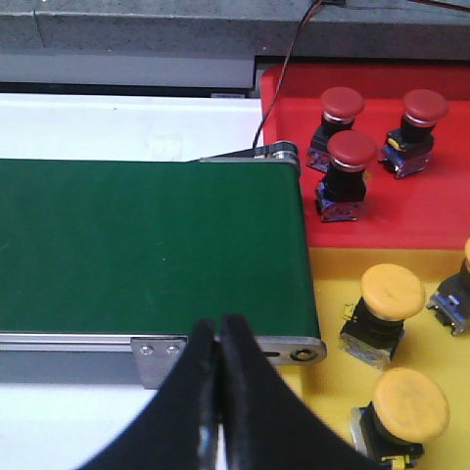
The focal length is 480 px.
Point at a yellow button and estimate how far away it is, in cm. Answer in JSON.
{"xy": [410, 405], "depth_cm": 24.6}
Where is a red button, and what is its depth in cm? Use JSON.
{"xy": [343, 102], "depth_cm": 41.5}
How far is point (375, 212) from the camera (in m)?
0.43
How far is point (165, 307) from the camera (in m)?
0.29
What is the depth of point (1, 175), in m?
0.36
